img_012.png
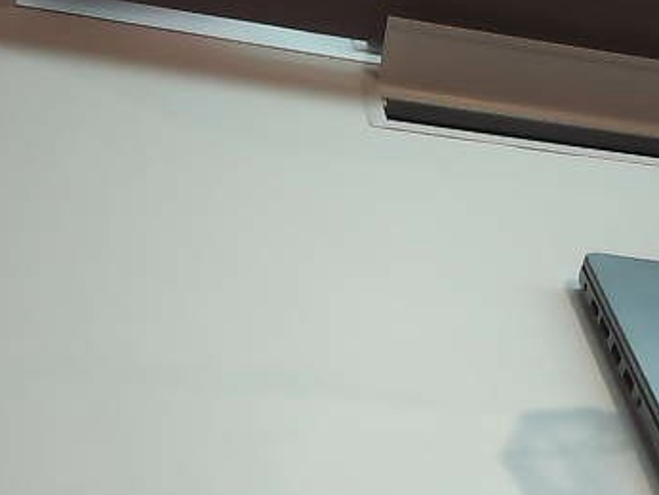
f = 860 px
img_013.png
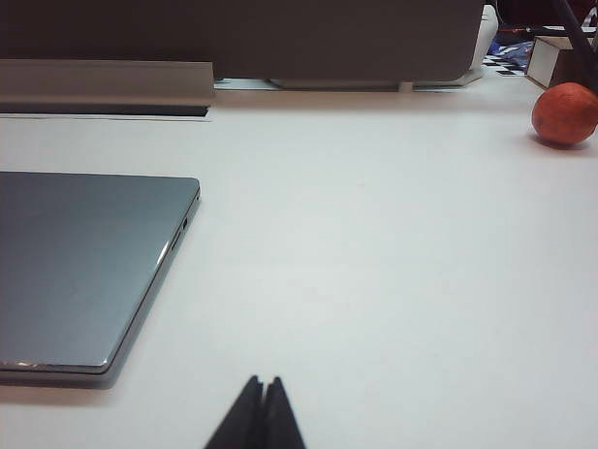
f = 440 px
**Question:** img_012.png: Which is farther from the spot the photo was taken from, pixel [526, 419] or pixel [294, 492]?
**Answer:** Pixel [526, 419], I'd say.

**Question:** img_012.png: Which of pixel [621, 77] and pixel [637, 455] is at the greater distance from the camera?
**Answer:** I'd go with pixel [621, 77].

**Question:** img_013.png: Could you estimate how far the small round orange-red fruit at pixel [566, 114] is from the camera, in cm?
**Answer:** That's 53.3 centimetres.

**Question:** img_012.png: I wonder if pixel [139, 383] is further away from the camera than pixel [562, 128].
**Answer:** no

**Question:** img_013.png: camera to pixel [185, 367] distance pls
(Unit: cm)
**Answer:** It's about 27.0 centimetres away.

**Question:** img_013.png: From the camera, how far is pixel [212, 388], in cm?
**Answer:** Its depth is about 25.7 centimetres.

